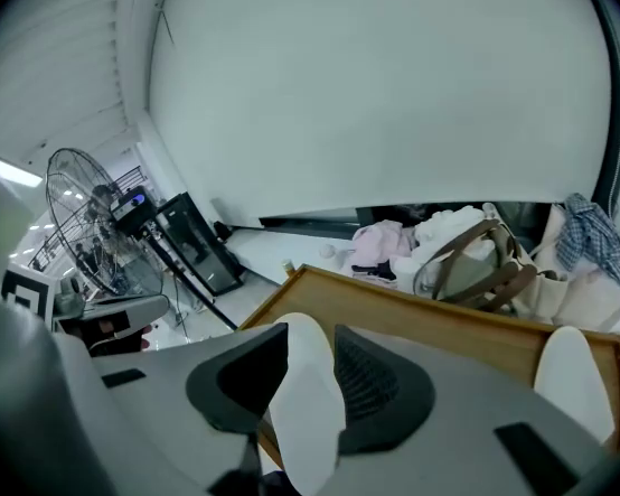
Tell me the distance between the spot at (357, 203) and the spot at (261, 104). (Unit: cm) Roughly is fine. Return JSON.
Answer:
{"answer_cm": 57}
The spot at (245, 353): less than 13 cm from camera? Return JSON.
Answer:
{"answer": true}
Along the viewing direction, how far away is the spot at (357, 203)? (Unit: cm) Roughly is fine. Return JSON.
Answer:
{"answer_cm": 65}
